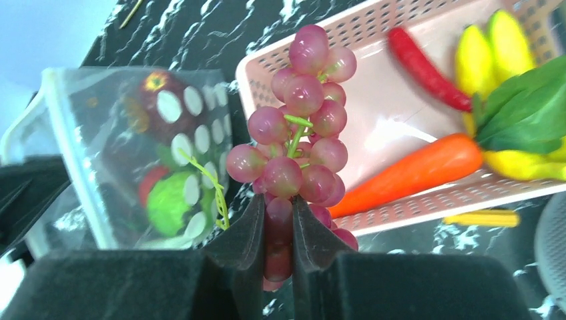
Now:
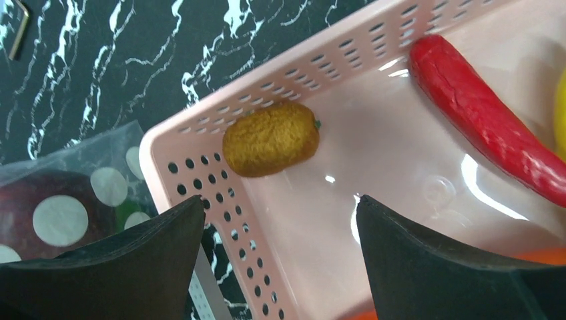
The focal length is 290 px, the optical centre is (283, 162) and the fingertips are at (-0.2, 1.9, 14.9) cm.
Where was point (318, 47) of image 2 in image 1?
[340, 18]
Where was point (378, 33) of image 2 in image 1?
[370, 16]
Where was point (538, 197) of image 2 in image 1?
[450, 118]
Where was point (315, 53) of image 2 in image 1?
[339, 21]
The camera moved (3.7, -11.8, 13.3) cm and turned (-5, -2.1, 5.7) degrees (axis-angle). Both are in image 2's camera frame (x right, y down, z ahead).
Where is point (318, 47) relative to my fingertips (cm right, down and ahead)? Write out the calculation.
Same point in image 1: (340, 18)
Lens distortion: small
Corrected for the turn = (340, 18) rotated by (5, 2.1, -5.7) degrees = (337, -22)
Disparity in y = -22 - 47 = -69 px
Pixels from centre = -22 - 162 = -184 px
Depth = (focal length · move down - pixels from centre · move ahead) / disparity = (290 · (-11.8) - (-184) · 13.3) / (-69) = (-3422 - (-2447.2)) / (-69) = -974.8 / (-69) = 14.1 cm
Right of the camera = (x - centre x) · depth / focal length = (318 - 283) · 14.1 / 290 = 1.7 cm
Down from the camera = (y - centre y) · depth / focal length = (47 - 162) · 14.1 / 290 = -5.6 cm
Offset = (right, down, depth) - fingertips = (1.7, -5.6, 14.1) - (-0.2, 1.9, 14.9) = (1.9, -7.5, -0.8) cm
Would closing now pinch that exact spot? no
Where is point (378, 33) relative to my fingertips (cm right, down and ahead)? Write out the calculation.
Same point in image 1: (370, 16)
Lens distortion: too large to triangulate
Estimated depth ≈ 13.8 cm
Right of the camera = (x - centre x) · depth / focal length = (378 - 283) · 13.8 / 290 = 4.5 cm
Down from the camera = (y - centre y) · depth / focal length = (33 - 162) · 13.8 / 290 = -6.1 cm
Offset = (right, down, depth) - fingertips = (4.5, -6.1, 13.8) - (-0.2, 1.9, 14.9) = (4.7, -8.0, -1.1) cm
Would closing now pinch that exact spot? no
